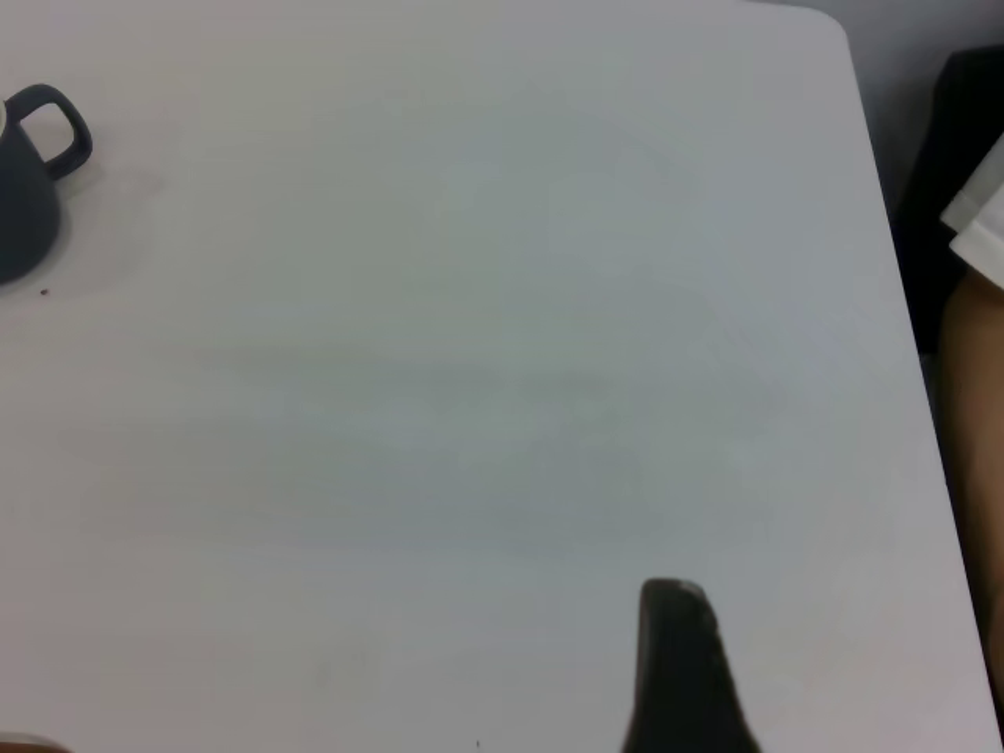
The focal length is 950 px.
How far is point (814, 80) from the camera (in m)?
0.682
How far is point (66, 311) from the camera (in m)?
0.544
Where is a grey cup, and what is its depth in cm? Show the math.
Pixel: (25, 198)
Edges: (46, 85), (46, 256)
Apparent span = 256 − 85 = 171 px
Actual span ≈ 9.6 cm
Distance = focal length × actual span / apparent span = 950 × 9.6 / 171 = 53.3 cm
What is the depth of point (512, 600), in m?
0.474
